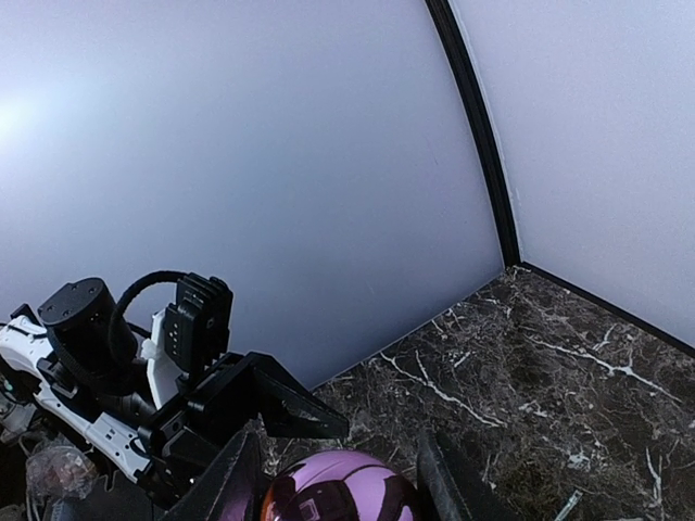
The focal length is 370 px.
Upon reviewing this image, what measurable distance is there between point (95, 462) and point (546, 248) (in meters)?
1.056

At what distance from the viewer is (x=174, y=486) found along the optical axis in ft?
0.618

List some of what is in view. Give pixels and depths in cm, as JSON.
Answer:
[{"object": "bauble", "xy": [339, 494], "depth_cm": 7.6}]

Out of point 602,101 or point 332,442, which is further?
point 332,442

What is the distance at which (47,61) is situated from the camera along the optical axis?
15.41 inches

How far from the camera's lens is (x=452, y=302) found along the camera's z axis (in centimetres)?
77.8

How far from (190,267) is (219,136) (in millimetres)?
215

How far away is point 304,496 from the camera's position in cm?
7.5

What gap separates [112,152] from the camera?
1.569ft

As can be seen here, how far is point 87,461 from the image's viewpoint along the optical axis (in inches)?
23.60

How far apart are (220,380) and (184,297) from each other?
74mm

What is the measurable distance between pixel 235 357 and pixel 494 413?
39.3cm

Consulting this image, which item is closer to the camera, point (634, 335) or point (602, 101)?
point (602, 101)

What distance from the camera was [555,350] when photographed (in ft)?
1.672

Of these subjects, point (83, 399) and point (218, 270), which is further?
point (218, 270)

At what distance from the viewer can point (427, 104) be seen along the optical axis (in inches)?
24.60

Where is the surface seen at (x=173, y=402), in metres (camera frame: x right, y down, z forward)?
(-0.104, 0.089, 0.208)

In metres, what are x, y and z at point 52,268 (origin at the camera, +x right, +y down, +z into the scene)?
(-0.471, 0.012, 0.491)
